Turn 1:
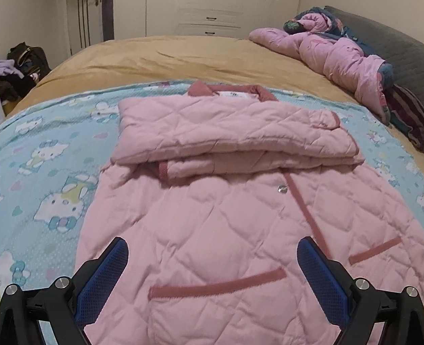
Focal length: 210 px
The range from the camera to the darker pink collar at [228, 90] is 53.8 centimetres.
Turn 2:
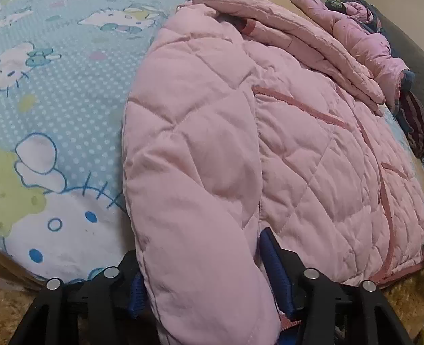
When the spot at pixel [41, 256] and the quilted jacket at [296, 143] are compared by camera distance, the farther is the quilted jacket at [296, 143].
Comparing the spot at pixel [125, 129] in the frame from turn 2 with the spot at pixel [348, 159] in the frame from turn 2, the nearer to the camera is the spot at pixel [125, 129] in the frame from turn 2.
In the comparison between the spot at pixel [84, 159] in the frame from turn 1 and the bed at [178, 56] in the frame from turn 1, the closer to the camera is the spot at pixel [84, 159] in the frame from turn 1.
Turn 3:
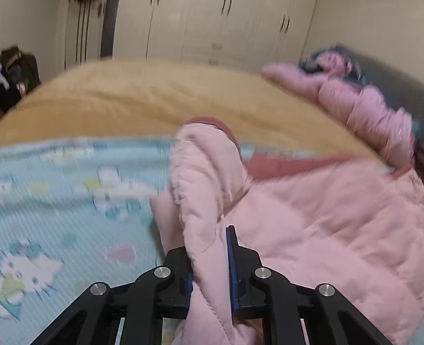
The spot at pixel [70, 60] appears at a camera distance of 209.7 centimetres.
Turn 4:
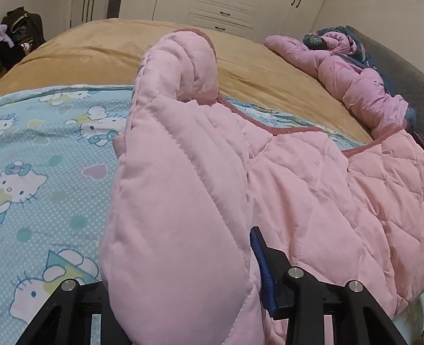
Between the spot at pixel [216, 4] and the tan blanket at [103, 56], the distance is 205.5 centimetres.
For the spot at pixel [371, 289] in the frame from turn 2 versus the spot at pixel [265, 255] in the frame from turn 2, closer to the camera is the spot at pixel [371, 289] in the frame from turn 2.
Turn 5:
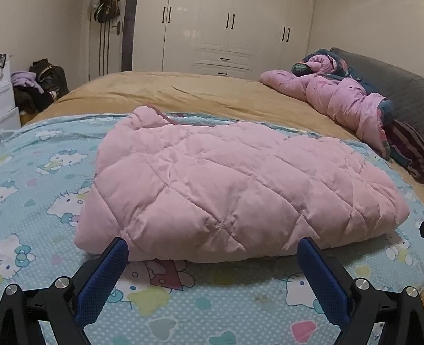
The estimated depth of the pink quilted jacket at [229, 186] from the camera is 22.8 centimetres.
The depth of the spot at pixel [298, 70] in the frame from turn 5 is 146.7 centimetres.
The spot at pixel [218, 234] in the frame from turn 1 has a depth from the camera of 22.5 centimetres.
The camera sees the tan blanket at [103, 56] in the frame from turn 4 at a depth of 52.4 centimetres.
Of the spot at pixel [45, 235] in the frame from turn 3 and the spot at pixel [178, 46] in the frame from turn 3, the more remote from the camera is the spot at pixel [178, 46] in the frame from turn 3.
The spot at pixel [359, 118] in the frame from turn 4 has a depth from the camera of 84.7 centimetres.
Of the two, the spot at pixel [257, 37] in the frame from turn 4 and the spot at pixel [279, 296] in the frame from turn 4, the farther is the spot at pixel [257, 37] in the frame from turn 4.
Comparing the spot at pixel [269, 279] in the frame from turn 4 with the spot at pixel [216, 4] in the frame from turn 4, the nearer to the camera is the spot at pixel [269, 279] in the frame from turn 4.
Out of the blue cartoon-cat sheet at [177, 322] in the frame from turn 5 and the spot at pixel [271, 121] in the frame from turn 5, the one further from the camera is the spot at pixel [271, 121] in the frame from turn 5.
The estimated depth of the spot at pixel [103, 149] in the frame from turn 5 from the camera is 23.4 centimetres.
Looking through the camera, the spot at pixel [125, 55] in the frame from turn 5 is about 227.9 centimetres away.
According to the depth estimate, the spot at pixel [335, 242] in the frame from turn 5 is 23.7 centimetres from the camera.
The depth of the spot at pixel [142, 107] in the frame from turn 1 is 34.6 centimetres.
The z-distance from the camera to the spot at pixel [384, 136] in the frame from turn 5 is 69.5 centimetres.
